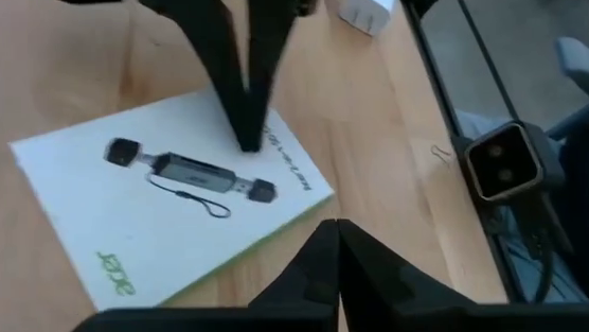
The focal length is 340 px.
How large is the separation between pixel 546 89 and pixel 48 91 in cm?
281.3

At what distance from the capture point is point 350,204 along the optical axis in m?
0.202

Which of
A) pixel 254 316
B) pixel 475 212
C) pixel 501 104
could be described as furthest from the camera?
pixel 501 104

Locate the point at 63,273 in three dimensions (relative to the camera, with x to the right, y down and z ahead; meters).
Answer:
(-0.091, 0.042, 0.134)

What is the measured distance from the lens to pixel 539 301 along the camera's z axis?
0.709ft

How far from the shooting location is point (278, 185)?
18.9 cm

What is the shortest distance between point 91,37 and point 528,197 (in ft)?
0.901

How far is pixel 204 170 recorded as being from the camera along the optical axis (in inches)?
6.94

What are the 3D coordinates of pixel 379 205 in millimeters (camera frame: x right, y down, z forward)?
(53, 24, 210)

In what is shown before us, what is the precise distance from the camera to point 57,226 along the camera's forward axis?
141 mm

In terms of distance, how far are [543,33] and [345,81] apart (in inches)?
129.25

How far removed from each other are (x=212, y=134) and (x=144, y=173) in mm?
41

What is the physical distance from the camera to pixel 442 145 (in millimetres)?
259

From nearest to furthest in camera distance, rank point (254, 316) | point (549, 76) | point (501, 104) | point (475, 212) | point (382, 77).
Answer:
point (254, 316), point (475, 212), point (382, 77), point (501, 104), point (549, 76)

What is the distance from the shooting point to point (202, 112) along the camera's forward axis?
19.1cm

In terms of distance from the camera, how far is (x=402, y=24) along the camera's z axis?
31.6 centimetres

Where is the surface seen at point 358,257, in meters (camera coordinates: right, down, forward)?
(0.015, 0.021, 0.078)

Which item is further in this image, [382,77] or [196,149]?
[382,77]

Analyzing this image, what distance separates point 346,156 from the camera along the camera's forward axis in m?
0.218

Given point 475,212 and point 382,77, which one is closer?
point 475,212

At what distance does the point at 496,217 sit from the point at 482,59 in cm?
224.6

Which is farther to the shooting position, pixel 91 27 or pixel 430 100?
pixel 430 100

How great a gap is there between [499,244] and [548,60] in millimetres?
2960
